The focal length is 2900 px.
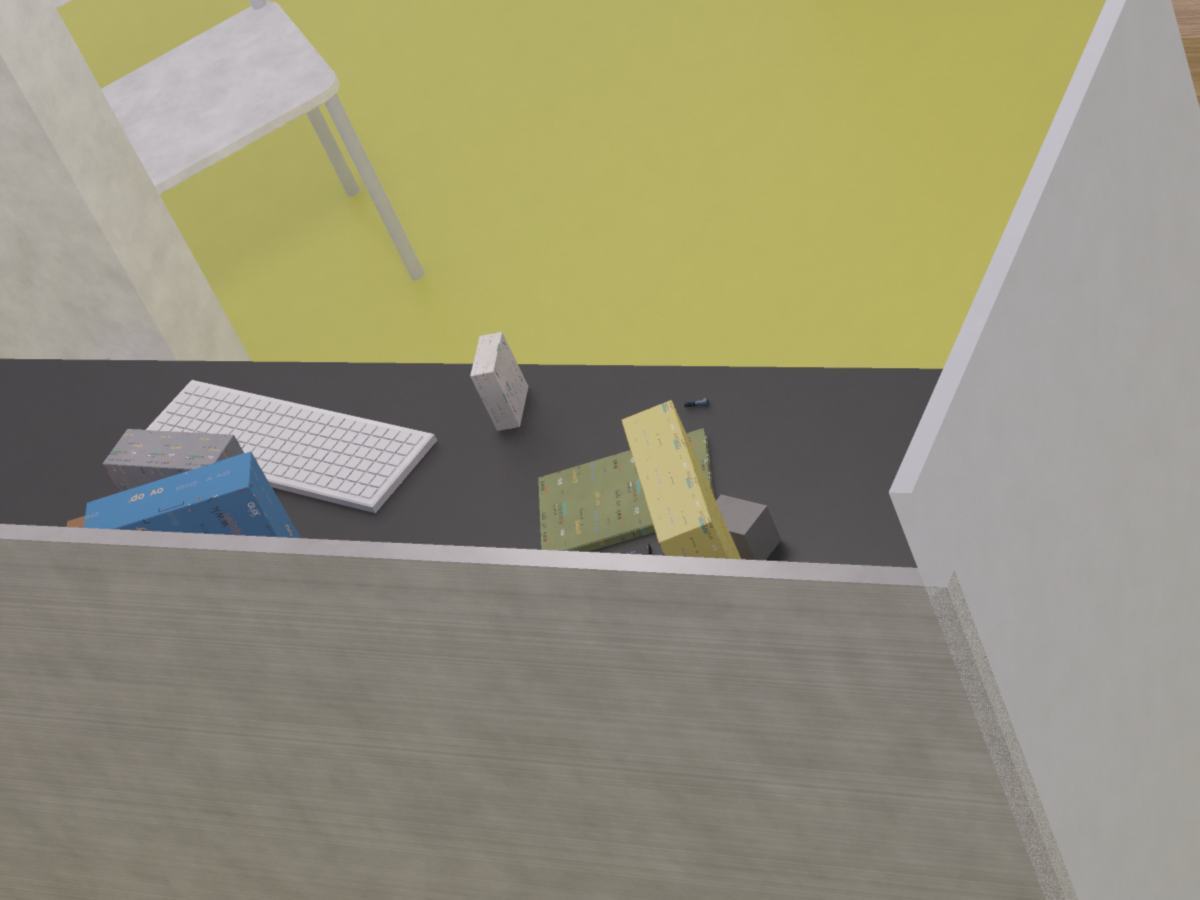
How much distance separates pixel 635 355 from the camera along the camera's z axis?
16.662 feet

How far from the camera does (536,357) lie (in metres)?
5.174

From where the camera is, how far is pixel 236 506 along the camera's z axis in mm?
3126

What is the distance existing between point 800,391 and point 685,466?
20.74 inches

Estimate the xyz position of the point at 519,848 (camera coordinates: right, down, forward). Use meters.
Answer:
(-0.082, 0.407, 2.962)

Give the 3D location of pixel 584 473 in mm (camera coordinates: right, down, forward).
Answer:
(-18, 28, 3394)

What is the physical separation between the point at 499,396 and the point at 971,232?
1.727 meters

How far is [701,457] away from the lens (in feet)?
10.966

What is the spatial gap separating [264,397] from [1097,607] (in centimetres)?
137.1

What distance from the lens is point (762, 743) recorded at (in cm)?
266.5

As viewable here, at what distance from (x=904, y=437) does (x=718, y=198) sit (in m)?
2.129

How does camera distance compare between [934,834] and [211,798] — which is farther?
[211,798]

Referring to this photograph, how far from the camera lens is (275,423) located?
3.671 metres

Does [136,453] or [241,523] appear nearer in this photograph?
[241,523]

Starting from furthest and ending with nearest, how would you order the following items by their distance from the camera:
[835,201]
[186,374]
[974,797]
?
[835,201]
[186,374]
[974,797]

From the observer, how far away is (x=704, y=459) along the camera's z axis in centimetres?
333.8

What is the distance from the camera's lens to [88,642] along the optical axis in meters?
2.998
